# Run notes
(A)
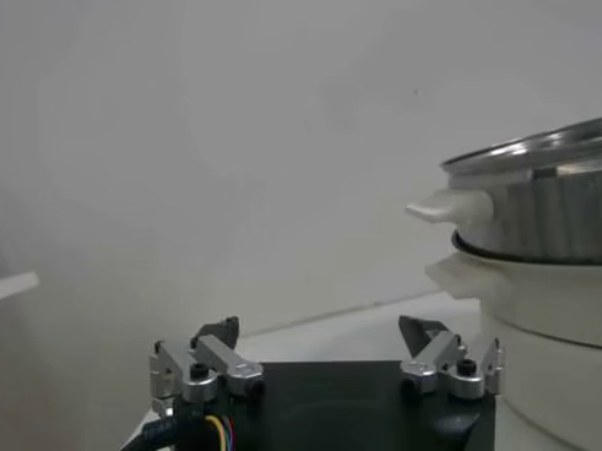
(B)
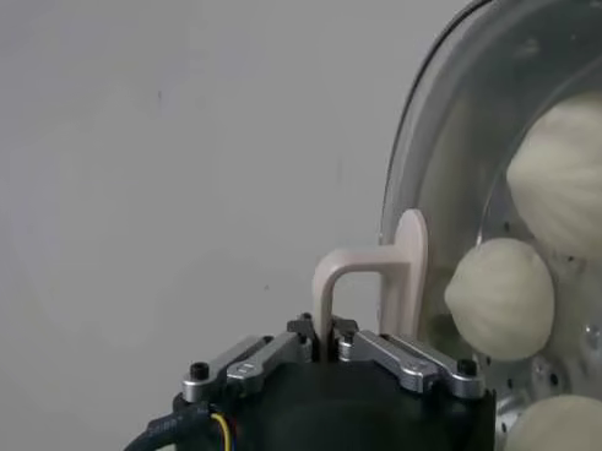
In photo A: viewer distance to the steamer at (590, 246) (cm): 23.4
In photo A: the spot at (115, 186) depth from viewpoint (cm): 66.5
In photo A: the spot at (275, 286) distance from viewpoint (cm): 68.9
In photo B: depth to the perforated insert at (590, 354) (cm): 21.3
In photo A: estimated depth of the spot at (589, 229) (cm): 23.2
